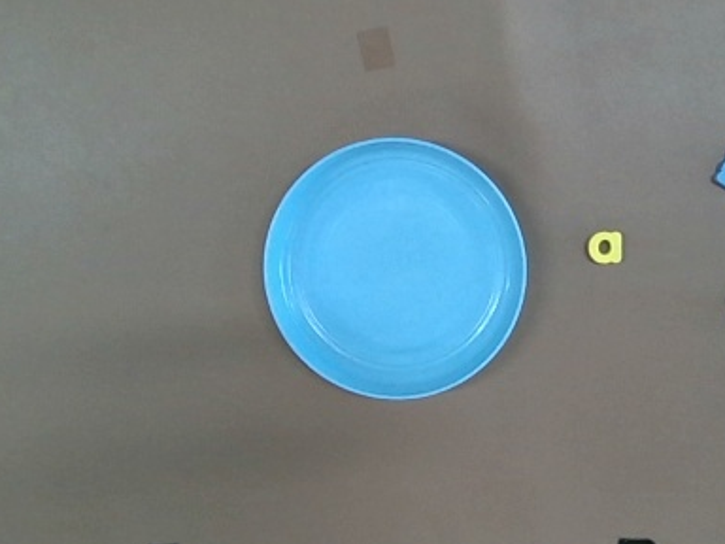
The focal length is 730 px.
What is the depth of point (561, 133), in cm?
55.5
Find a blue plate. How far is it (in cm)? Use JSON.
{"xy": [395, 259], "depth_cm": 56.8}
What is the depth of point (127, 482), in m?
0.604
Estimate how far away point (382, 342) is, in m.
0.576
